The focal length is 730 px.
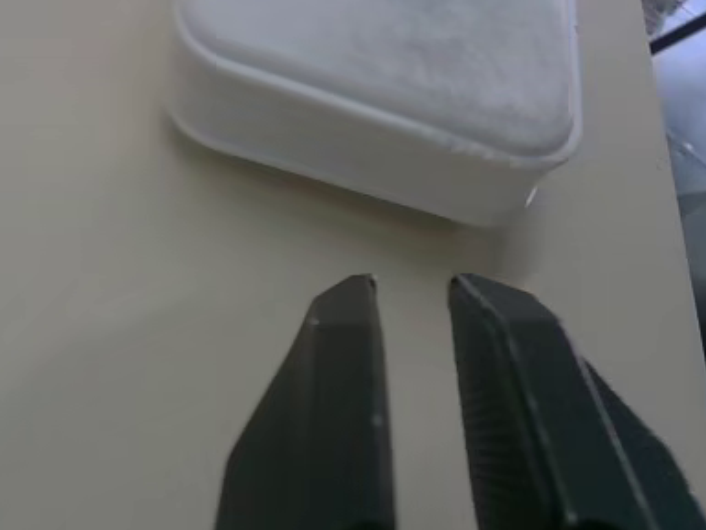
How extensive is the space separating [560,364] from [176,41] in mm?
92

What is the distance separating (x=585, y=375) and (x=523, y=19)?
105 millimetres

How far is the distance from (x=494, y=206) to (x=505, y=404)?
0.086 meters

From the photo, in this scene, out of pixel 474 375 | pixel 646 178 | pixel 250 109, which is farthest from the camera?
pixel 646 178

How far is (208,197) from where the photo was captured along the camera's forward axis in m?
0.150

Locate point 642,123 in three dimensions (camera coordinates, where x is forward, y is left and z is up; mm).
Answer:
(210, -84, 41)

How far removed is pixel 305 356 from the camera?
7.1 cm

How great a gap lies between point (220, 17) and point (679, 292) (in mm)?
125

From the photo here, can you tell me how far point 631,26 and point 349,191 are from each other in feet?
0.441

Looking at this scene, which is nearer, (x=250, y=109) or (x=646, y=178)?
(x=250, y=109)

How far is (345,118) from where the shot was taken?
0.433ft

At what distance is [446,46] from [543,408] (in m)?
0.094

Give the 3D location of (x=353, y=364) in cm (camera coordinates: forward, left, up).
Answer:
(6.8, 0.0, -0.9)

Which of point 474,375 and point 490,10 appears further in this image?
point 490,10

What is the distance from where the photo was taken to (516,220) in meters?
0.173

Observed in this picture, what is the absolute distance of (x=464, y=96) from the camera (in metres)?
0.136

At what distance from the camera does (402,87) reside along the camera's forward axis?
133 millimetres

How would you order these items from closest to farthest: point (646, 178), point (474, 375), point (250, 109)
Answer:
point (474, 375)
point (250, 109)
point (646, 178)

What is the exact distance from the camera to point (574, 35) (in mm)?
160

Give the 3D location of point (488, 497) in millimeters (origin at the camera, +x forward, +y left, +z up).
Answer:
(73, -13, -23)

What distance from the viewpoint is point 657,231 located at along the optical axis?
186 mm

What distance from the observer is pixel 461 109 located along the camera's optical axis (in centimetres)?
13.5
